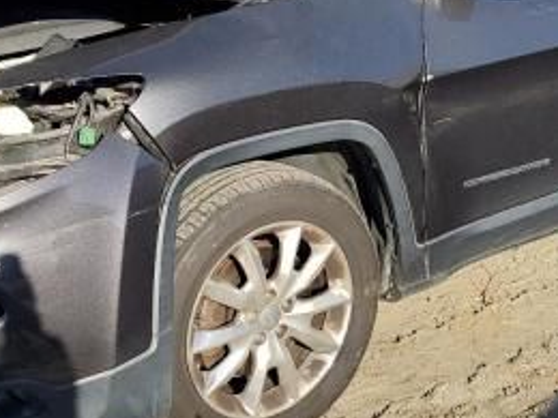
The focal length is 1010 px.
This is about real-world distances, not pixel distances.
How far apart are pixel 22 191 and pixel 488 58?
1527 mm

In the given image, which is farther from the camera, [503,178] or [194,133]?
[503,178]

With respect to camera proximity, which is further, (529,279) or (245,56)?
(529,279)

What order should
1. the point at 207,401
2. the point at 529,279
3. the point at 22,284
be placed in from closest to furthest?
the point at 22,284
the point at 207,401
the point at 529,279

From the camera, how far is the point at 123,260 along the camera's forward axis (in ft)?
8.17

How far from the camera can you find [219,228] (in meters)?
2.69

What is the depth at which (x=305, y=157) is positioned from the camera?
3036 mm

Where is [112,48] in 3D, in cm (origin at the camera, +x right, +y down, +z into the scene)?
(-44, -42, 264)

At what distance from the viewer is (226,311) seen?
2891 millimetres

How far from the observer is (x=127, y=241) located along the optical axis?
8.16 ft

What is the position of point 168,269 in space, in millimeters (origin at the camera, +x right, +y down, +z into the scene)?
(-280, 150, 2590)

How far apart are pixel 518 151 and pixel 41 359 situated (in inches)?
66.5

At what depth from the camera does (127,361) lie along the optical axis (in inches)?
101

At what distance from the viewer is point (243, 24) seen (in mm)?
2751

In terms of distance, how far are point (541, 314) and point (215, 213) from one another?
1.76 meters

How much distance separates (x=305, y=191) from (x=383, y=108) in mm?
353

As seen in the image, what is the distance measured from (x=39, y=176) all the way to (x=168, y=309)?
1.54 ft

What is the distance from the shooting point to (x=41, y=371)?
8.07 ft

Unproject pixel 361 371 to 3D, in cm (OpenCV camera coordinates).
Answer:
(29, 56, 354)

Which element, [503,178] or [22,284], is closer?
[22,284]

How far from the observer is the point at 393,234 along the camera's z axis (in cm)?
312

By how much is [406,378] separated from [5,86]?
1720mm

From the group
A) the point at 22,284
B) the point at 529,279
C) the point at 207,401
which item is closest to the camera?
the point at 22,284
